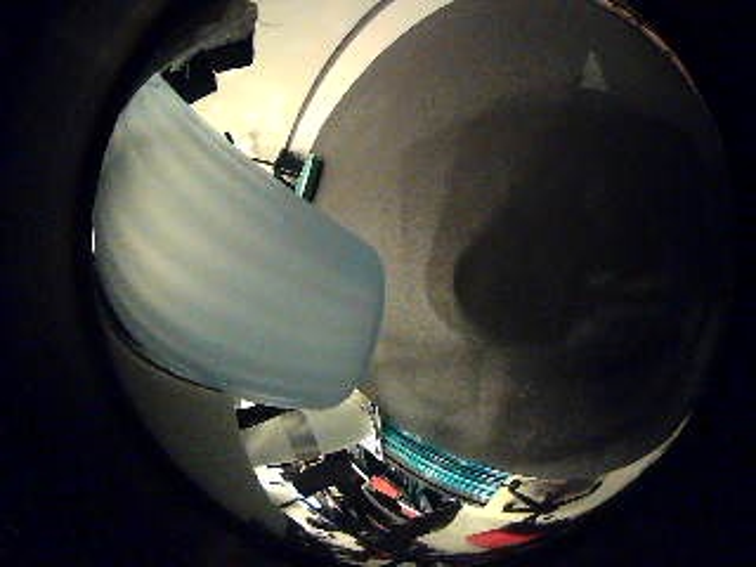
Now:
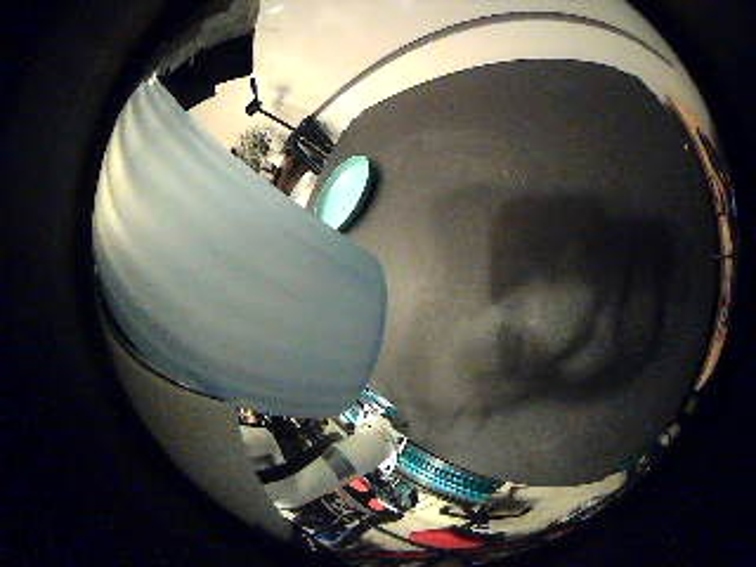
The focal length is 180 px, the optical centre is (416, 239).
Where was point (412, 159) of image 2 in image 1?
[340, 136]
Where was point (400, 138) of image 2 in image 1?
[336, 129]
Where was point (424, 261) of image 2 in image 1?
[340, 192]
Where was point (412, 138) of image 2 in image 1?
[342, 123]
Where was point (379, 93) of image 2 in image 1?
[325, 107]
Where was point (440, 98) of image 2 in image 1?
[359, 87]
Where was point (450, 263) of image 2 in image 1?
[351, 181]
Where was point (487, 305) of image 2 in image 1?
[370, 191]
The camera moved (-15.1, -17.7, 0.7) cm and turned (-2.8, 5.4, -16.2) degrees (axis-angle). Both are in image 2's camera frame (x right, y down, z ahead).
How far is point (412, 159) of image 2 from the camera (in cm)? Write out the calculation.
Same point in image 1: (340, 136)
Lens distortion: too large to triangulate
Estimated depth ≈ 39.5 cm
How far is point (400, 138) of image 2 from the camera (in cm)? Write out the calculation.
Same point in image 1: (336, 129)
Lens distortion: too large to triangulate
Estimated depth ≈ 45.9 cm
